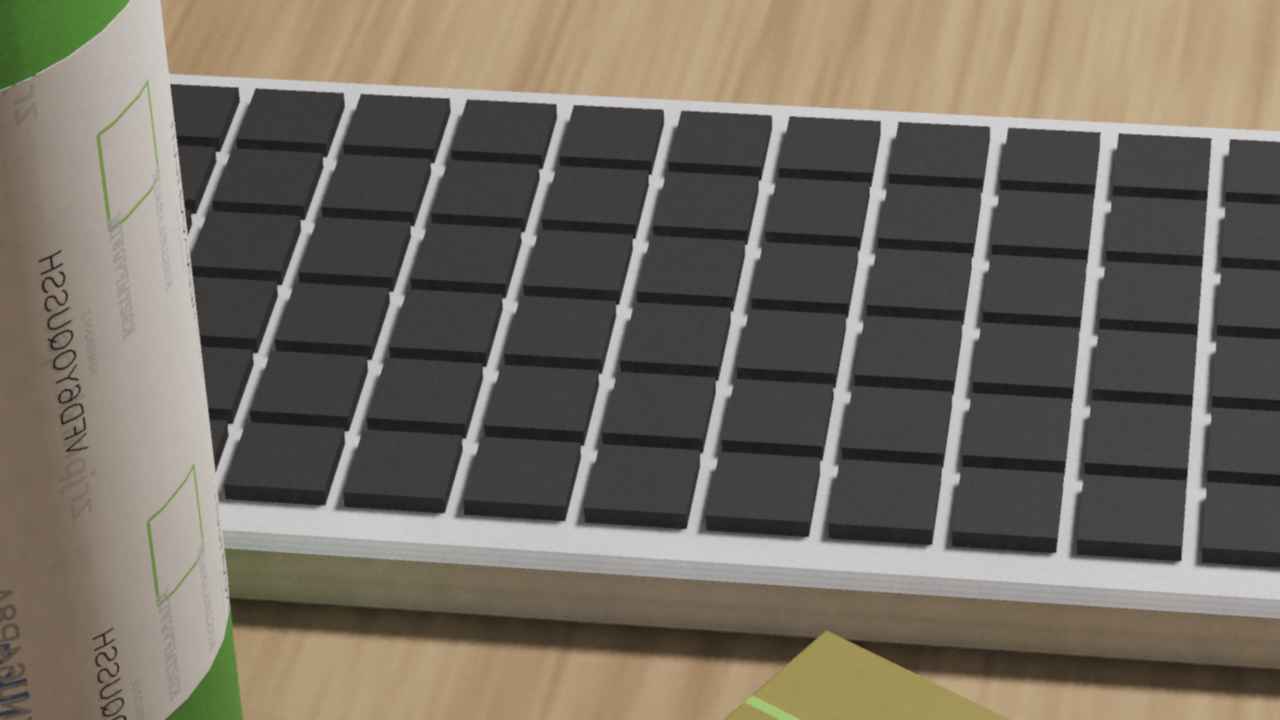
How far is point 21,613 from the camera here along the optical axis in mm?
582

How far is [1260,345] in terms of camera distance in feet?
2.32

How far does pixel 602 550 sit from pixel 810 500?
0.03 meters

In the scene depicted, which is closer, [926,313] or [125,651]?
[125,651]

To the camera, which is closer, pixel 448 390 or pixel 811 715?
pixel 811 715

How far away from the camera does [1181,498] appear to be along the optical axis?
0.68 meters

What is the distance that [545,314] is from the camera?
72.1 centimetres

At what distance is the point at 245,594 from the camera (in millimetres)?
688

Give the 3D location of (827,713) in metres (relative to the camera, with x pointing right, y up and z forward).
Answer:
(0.027, -0.050, 0.623)

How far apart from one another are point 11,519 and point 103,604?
2.3 cm

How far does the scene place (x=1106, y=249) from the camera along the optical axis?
0.73 m

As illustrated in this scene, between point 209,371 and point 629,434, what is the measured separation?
0.07m

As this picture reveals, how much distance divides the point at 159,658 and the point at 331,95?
19.4 centimetres

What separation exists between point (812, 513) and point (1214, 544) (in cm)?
6.2

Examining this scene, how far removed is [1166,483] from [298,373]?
0.14 m

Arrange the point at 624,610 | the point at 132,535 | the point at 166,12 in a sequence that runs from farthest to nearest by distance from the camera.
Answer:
the point at 166,12, the point at 624,610, the point at 132,535

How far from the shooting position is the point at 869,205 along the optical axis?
2.454 ft

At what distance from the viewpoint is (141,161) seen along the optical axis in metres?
0.56

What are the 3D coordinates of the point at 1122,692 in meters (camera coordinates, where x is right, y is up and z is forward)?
(0.073, -0.050, 0.667)

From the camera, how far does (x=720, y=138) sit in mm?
760

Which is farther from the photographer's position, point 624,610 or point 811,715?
point 624,610

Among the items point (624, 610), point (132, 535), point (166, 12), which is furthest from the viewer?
point (166, 12)

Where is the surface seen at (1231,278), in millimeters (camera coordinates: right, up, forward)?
(97, 13, 723)
